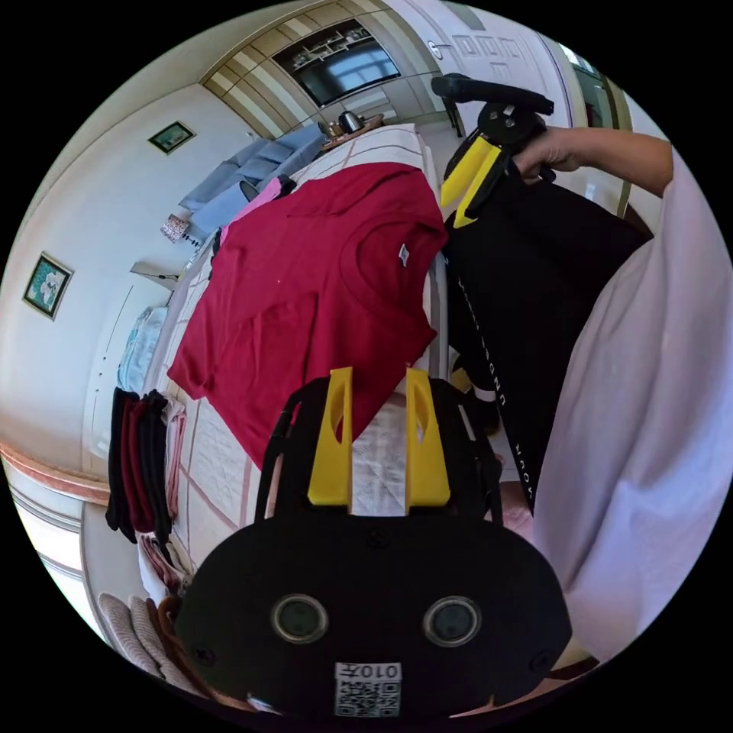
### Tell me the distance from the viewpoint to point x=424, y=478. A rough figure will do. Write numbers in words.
seven centimetres

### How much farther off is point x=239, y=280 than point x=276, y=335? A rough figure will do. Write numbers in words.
fourteen centimetres

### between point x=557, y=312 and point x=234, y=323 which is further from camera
point x=234, y=323

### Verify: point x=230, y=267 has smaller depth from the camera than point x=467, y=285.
no

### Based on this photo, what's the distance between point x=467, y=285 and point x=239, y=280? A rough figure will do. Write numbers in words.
forty-five centimetres

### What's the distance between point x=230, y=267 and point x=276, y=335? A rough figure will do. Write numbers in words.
forty-one centimetres

